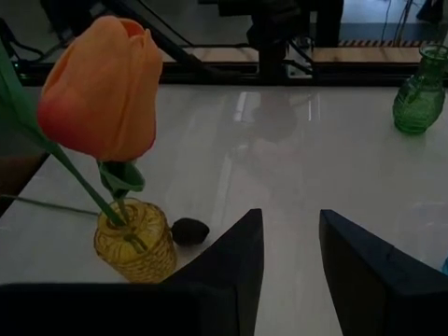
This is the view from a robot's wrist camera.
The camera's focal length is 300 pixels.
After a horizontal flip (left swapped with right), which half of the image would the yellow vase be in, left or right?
Right

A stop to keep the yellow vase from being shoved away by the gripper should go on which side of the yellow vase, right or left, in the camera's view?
Left

